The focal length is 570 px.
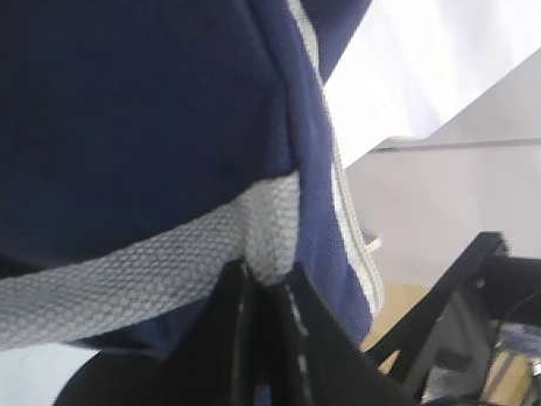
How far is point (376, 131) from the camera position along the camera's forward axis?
1.585 feet

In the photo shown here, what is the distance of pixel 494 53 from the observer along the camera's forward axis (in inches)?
24.82

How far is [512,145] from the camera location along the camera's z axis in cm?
104.8

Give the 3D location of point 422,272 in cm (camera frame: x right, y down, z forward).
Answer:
(37.3, 16.8, 144.7)

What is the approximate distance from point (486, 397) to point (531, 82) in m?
0.550

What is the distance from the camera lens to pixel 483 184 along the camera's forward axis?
3.748ft

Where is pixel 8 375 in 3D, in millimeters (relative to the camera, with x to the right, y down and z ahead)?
(-128, 84, 288)

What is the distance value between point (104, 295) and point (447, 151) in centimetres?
108.9

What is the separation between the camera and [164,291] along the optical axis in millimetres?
115

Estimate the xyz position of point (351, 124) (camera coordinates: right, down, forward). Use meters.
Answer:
(0.065, -0.064, 0.460)

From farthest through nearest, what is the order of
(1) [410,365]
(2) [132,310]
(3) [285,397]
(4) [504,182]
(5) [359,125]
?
1. (4) [504,182]
2. (1) [410,365]
3. (5) [359,125]
4. (2) [132,310]
5. (3) [285,397]

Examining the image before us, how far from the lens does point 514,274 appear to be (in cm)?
58.6

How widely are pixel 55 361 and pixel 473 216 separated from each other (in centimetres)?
105.6

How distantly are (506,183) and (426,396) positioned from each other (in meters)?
0.632

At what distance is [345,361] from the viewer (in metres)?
0.083

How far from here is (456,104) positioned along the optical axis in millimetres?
577

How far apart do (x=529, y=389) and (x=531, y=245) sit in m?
0.572

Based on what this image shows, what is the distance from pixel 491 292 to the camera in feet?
1.957

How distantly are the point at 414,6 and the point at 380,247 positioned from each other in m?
1.021

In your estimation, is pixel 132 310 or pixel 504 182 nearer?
pixel 132 310

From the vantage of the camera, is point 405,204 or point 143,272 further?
point 405,204

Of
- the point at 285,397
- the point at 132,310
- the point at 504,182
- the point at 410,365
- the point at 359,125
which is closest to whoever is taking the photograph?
the point at 285,397

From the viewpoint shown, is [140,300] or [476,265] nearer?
[140,300]
